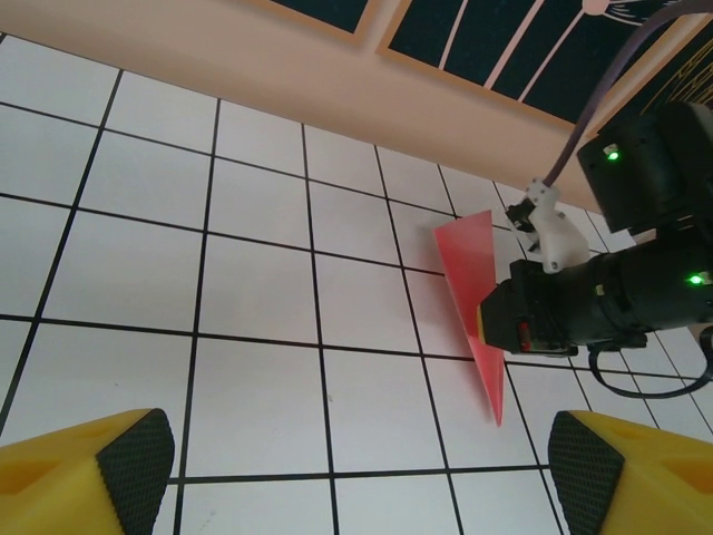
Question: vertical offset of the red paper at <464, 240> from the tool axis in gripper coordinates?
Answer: 4.2 in down

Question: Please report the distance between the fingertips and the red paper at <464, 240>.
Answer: 15.6 in

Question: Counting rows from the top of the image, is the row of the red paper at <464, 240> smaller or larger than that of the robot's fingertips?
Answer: smaller

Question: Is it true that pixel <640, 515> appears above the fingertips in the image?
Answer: no

